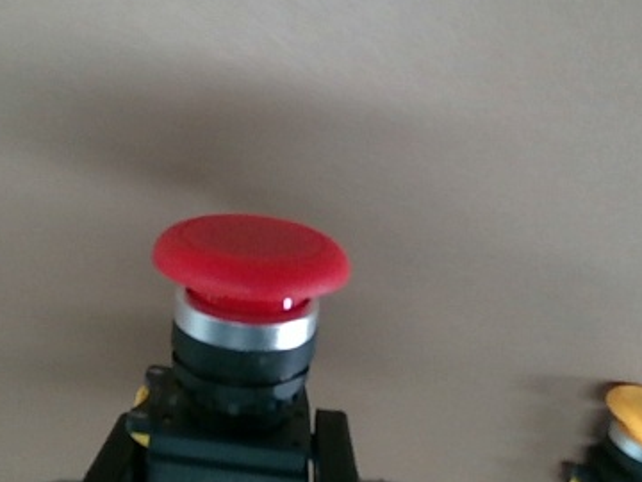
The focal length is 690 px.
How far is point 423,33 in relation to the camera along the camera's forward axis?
24.6cm

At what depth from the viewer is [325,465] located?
5.33 inches

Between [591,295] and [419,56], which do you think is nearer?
[419,56]

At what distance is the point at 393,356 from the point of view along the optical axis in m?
0.28

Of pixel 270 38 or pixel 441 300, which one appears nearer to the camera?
pixel 270 38

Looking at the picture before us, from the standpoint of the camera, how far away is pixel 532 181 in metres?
0.27

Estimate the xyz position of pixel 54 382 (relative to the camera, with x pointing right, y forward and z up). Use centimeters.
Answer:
(-10.4, 26.7, -5.5)

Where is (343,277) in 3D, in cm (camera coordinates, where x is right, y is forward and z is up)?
(0.5, 14.8, -0.8)

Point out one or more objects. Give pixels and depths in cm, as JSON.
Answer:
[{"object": "button", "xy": [243, 361], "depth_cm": 13.9}]

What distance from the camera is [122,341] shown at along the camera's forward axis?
266 millimetres

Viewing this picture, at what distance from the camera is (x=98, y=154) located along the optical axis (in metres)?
0.24

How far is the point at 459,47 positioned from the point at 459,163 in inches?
1.67

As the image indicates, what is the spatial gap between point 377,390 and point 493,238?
76 millimetres

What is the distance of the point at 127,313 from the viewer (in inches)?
10.34

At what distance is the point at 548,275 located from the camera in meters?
0.28

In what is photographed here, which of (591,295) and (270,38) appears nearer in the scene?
(270,38)

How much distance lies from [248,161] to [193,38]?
1.89 inches

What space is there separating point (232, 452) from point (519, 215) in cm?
16.8
